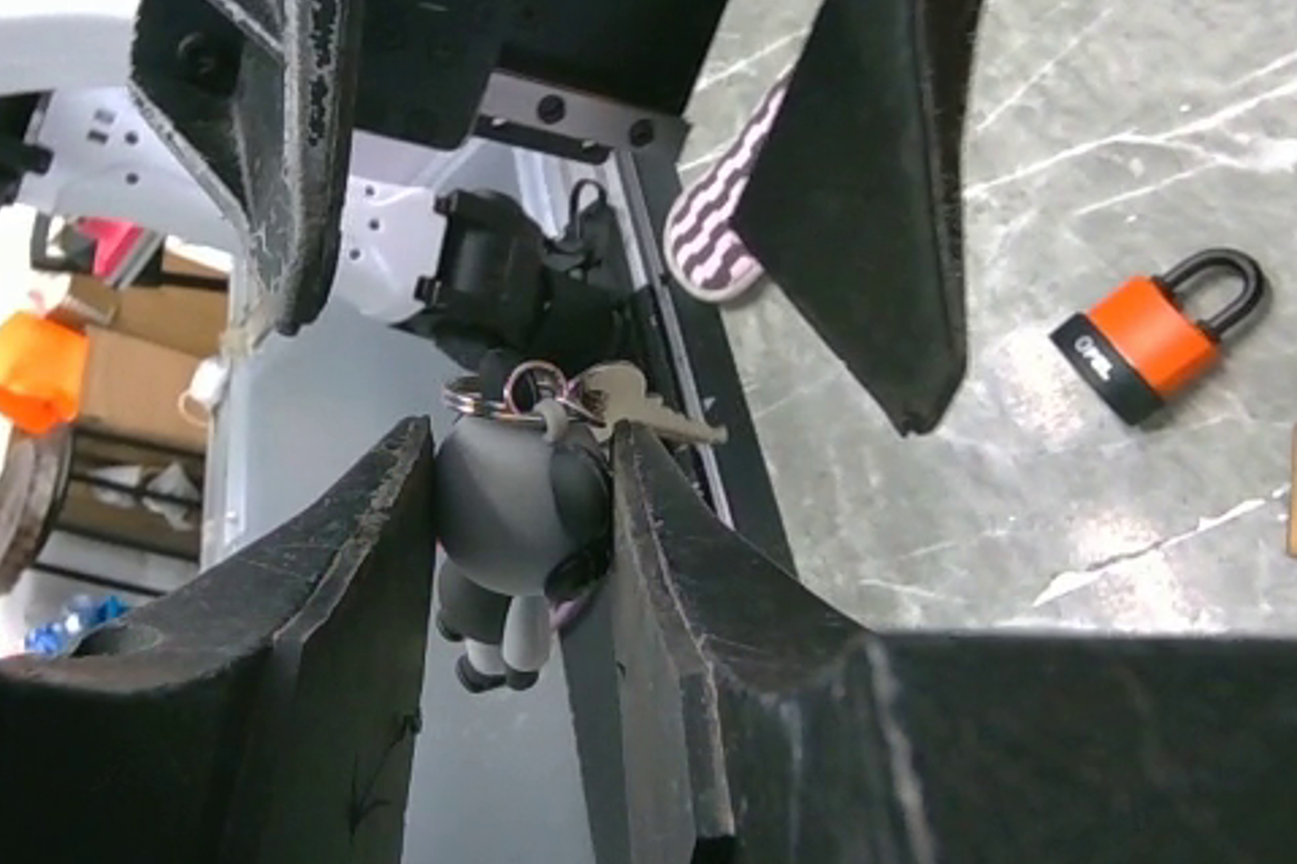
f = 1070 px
**Question:** Which side of the photo, bottom or top, should a crop start from so that the grey fob disappears before the orange padlock?
**Answer:** Bottom

**Question:** If a hook dragged the orange padlock horizontally until it lined up with the picture's centre, would it move left or right?
**Answer:** Left

**Question:** If the arm carries something sideways from the orange padlock to the grey fob, which direction does it move across the picture, right or left?
**Answer:** Left

**Question:** If an editor dragged the two together until they overlapped, respecting occlusion by depth, which of the grey fob or the orange padlock would stay fully visible?
**Answer:** The grey fob

